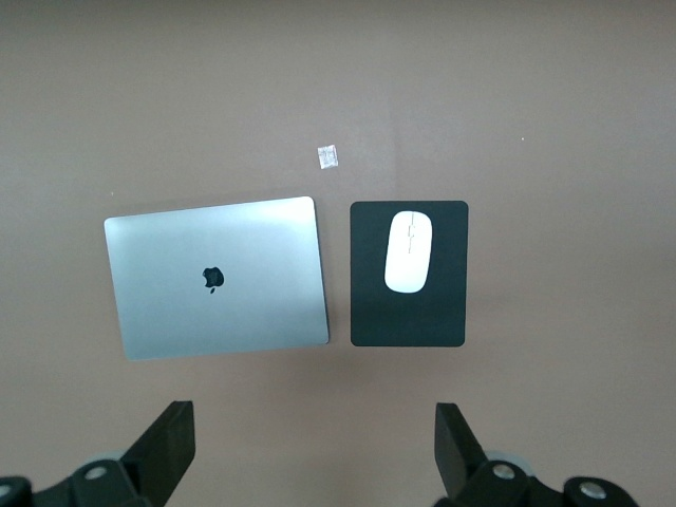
From the lens, the mouse is about 22.5 inches away.
The maximum extent of the mouse is roughly 4.5 inches.
From the image, the width of the mouse is estimated at 2.3 inches.
